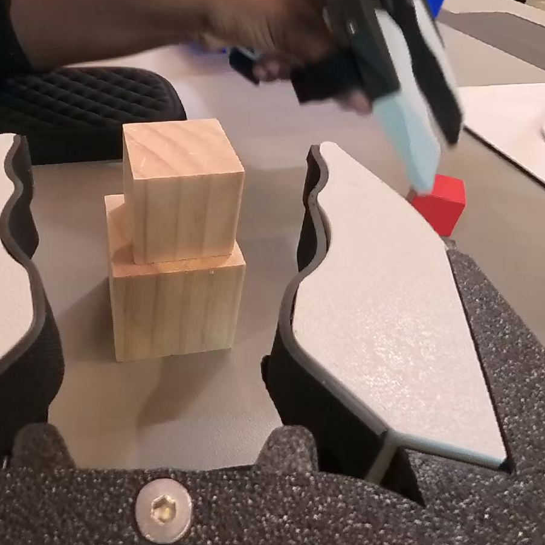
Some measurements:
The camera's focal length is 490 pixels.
Give an estimate of the distance between the point at 245,319 and the point at 518,55. Measure in cm.
Answer: Roughly 51.2 cm.
Camera distance of the point at 151,300? Measure in cm.
Answer: Roughly 18.3 cm.
The point at 284,198 vs the point at 199,171, which is nearer the lens?
Answer: The point at 199,171.
Do you think the point at 52,287 or the point at 518,55 is closer to the camera?
Answer: The point at 52,287.
Looking at this photo, is the point at 245,319 farther from the camera than the point at 501,86?
Answer: No.
